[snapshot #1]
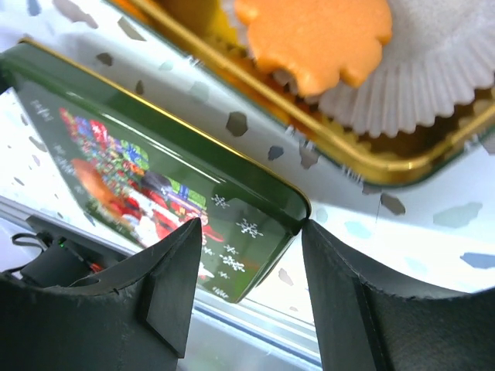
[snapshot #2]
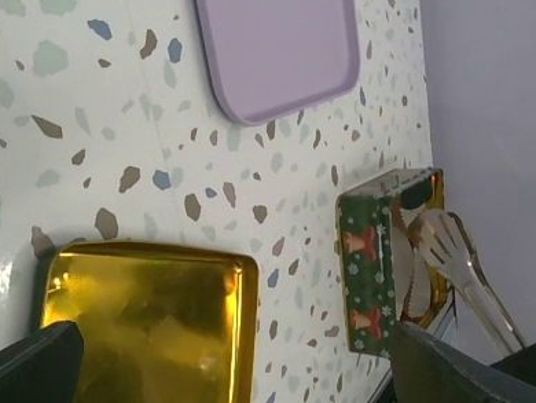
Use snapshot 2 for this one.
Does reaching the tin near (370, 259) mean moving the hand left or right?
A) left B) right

B

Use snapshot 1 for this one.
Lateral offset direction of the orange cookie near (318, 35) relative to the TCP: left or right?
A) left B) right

B

